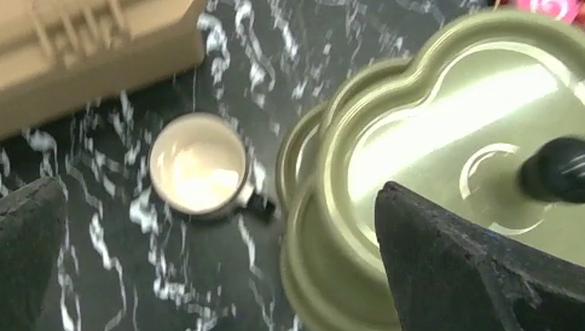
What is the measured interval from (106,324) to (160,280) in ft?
0.22

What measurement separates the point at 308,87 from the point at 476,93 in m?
0.27

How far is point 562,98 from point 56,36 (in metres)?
0.33

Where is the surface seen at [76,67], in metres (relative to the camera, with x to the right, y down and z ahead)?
(-0.164, -0.074, 0.376)

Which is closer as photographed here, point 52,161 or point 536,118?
point 536,118

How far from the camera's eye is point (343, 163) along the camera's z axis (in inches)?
11.69

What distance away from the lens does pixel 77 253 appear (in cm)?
52.5

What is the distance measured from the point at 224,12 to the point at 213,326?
0.33 metres

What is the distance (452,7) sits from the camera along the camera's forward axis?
22.61 inches

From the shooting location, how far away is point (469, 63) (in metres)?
0.31

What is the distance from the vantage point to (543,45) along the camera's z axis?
31.0cm

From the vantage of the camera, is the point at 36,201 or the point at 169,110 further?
the point at 169,110

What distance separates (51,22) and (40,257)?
268mm

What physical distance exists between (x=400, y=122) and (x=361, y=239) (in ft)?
0.23

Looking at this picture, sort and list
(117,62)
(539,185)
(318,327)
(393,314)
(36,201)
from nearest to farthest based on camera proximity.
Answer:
(36,201) → (539,185) → (393,314) → (117,62) → (318,327)

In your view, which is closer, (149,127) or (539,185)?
(539,185)

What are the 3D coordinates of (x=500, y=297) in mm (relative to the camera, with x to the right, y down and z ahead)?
(32, 20, 88)

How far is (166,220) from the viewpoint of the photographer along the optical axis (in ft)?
1.75

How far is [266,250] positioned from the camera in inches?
20.94

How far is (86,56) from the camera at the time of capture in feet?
1.20

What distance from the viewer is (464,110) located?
1.006 ft

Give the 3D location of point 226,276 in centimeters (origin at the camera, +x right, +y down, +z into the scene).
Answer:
(-6.7, 11.0, 52.7)

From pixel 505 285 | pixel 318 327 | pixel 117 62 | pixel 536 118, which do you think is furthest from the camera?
pixel 318 327
